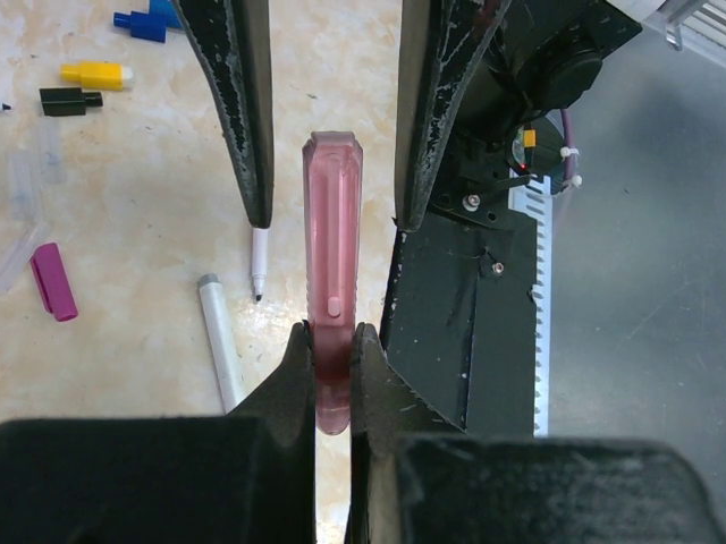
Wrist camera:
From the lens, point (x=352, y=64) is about 39.5 centimetres away.
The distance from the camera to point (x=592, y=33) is 28.8 centimetres.
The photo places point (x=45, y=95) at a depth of 27.8 centimetres.
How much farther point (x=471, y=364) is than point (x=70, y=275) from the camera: 7.6 centimetres.
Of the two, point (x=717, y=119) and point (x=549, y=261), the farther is point (x=717, y=119).
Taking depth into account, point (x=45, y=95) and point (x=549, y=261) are 36.9 centimetres apart.
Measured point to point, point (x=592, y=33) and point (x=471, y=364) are 21.5 centimetres apart.
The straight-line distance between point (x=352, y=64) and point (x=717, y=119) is 44.8 centimetres.
